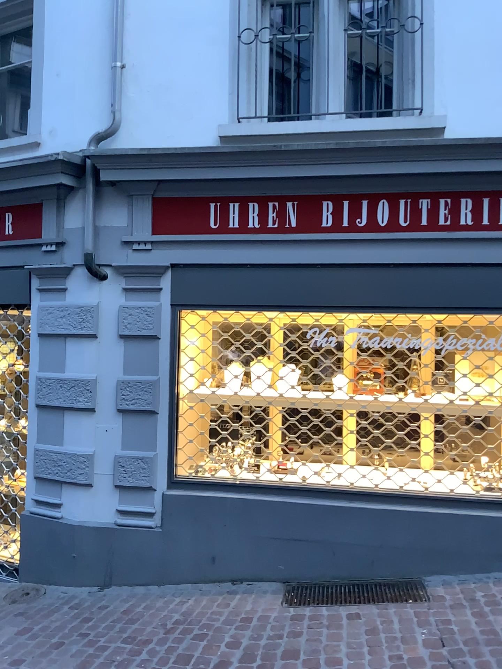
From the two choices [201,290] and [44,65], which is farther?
[44,65]

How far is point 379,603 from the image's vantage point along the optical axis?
11.0 ft

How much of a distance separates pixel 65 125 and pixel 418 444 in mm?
3535

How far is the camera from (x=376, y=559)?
3.75m

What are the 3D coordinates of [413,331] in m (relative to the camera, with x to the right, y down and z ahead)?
(1.14, 0.03, 3.90)

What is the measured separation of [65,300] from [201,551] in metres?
2.09

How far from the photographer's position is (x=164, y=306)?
4043mm

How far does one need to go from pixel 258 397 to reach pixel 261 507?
2.50 feet

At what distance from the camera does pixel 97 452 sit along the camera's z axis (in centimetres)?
412

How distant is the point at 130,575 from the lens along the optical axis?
13.1 feet

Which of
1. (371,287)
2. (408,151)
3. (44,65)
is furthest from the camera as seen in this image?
(44,65)

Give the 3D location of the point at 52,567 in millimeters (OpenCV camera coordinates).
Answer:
(-1470, 1785, 4148)

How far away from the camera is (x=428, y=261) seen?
378 cm

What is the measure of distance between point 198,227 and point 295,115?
3.56ft

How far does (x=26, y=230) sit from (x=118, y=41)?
159cm

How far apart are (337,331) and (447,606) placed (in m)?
1.82

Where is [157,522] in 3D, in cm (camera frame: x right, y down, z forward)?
(-66, 140, 398)

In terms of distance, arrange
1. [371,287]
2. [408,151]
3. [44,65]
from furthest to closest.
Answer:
1. [44,65]
2. [371,287]
3. [408,151]

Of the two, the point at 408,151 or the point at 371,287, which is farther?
the point at 371,287

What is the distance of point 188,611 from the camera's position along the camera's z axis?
3.46m

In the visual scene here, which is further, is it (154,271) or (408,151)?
(154,271)

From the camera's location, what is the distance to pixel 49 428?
13.9ft

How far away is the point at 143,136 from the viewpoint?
4.09m
